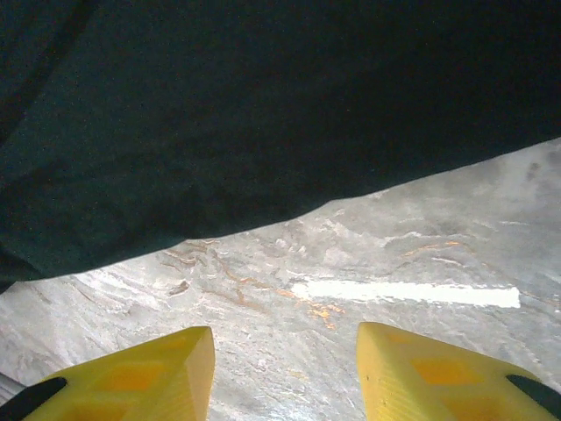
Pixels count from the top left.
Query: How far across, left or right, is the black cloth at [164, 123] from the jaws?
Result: left 6.0 cm
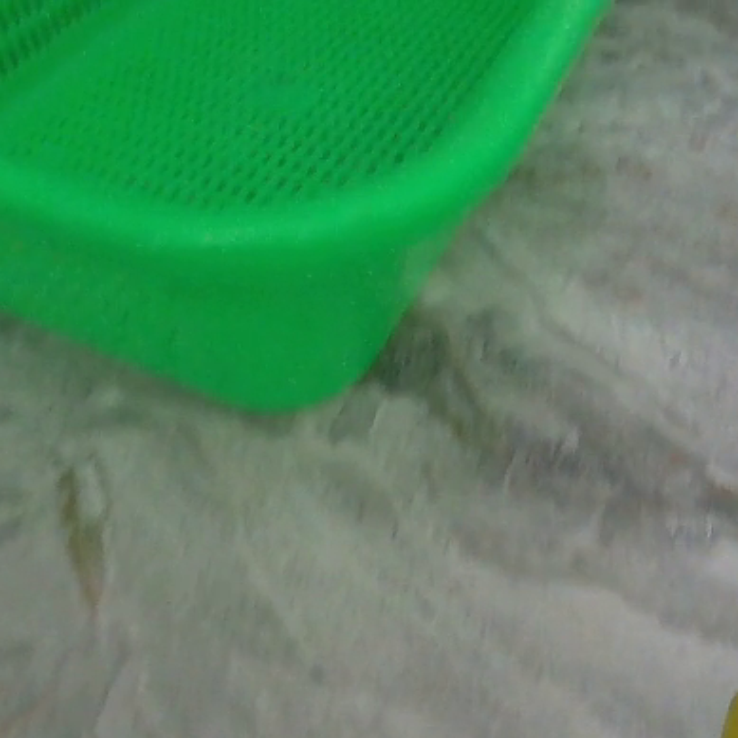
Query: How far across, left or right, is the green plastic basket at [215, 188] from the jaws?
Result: left 4.8 cm
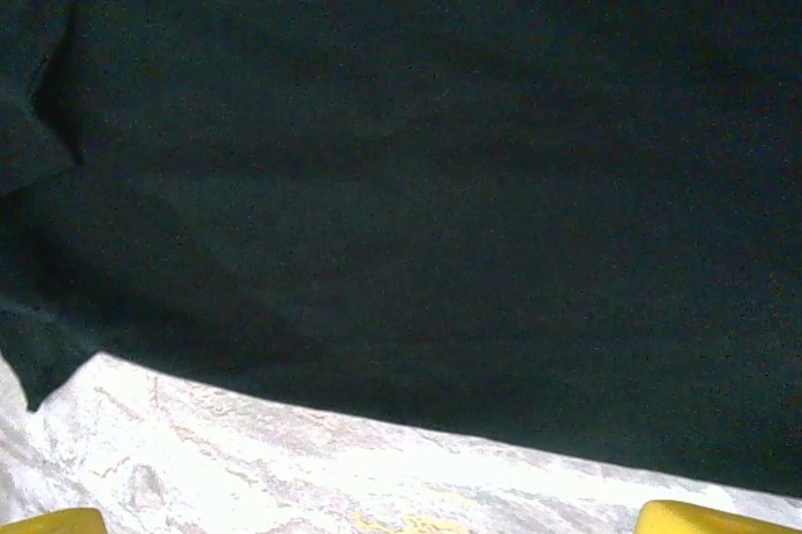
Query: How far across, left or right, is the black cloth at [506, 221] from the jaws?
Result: right 4.9 cm
